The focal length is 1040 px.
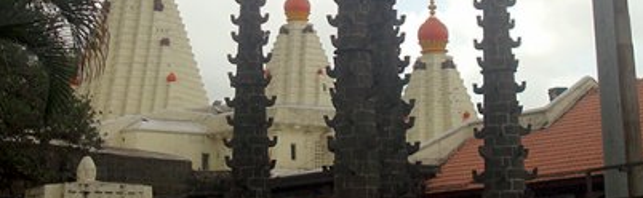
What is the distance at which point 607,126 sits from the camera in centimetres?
764

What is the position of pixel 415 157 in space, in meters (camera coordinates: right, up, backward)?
(2.38, -1.49, -26.40)

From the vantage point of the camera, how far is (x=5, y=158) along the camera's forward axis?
19002 mm

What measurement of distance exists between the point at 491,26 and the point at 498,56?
528mm

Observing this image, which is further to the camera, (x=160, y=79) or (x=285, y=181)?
(x=160, y=79)

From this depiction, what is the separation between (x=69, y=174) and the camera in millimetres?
21224

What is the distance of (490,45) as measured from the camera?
57.8 ft

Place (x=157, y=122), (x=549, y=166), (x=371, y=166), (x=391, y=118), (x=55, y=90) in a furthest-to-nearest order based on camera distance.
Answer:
(x=157, y=122) → (x=549, y=166) → (x=391, y=118) → (x=371, y=166) → (x=55, y=90)

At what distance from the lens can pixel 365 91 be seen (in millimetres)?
15837

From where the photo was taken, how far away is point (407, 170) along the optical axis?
18672mm

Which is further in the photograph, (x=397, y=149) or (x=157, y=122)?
(x=157, y=122)

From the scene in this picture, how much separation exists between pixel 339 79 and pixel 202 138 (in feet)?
79.8

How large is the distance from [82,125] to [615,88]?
16.3 metres

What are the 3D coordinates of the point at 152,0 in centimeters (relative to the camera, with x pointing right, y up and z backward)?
(-671, 391, -4147)

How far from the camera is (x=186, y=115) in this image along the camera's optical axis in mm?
40278

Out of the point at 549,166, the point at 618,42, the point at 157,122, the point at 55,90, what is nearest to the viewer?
the point at 618,42

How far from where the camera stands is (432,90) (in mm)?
42738

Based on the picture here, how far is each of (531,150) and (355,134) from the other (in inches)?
356

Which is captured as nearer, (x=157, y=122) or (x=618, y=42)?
(x=618, y=42)

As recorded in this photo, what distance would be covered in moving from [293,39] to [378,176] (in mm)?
27613

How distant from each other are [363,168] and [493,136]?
3106mm

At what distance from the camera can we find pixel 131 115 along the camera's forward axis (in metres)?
39.7

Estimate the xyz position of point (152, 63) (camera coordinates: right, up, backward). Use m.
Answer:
(-6.63, 1.41, -40.95)
